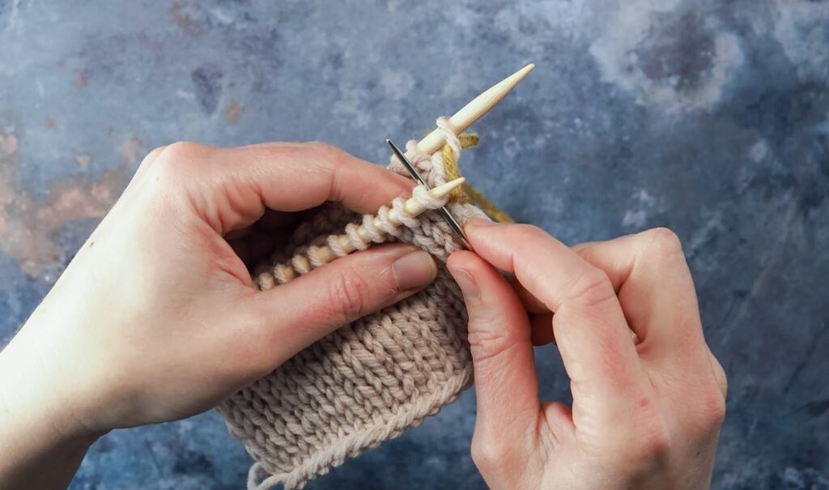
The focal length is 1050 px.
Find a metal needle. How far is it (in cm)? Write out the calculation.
Pixel: (423, 183)
Edges: (387, 138), (472, 249)
Size in the image = √((472 - 387)² + (249 - 138)²) = 140 px
Actual size ≈ 4.7 cm
Distance = focal length × actual size / size in the image = 1050 × 4.7 / 140 = 35.2 cm
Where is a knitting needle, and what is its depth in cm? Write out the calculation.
Pixel: (348, 243)
Edges: (261, 284), (464, 180)
Size in the image = √((464 - 261)² + (284 - 180)²) = 228 px
Actual size ≈ 8.0 cm
Distance = focal length × actual size / size in the image = 1050 × 8.0 / 228 = 36.8 cm
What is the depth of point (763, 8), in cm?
47.4
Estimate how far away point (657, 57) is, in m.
0.473
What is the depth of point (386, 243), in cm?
36.4
